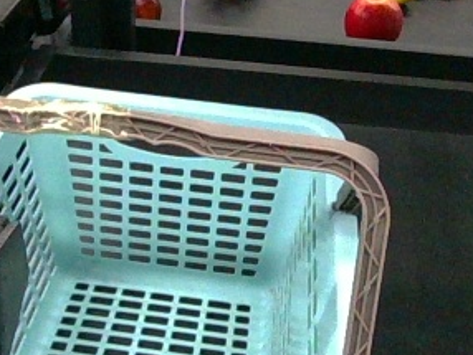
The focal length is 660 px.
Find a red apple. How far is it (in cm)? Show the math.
Position in the image: (376, 14)
Edges: (346, 13), (402, 18)
Size in pixels = √((402 − 346)² + (18 − 13)²) = 56 px
Physical size ≈ 9.3 cm
Depth = focal length × physical size / size in pixels = 660 × 9.3 / 56 = 109.6 cm
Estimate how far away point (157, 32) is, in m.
1.002
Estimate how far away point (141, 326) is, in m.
0.614
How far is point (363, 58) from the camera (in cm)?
100.2
